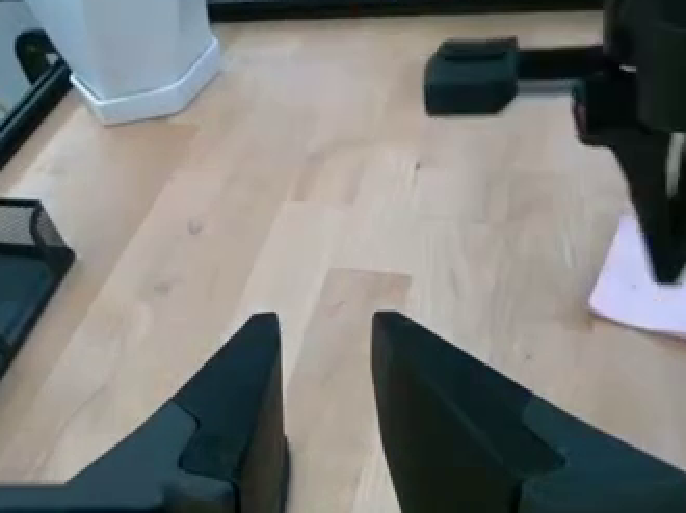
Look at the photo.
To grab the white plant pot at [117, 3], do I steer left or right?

Left

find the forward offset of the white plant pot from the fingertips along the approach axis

406 mm

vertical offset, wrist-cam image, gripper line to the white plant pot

35 mm up

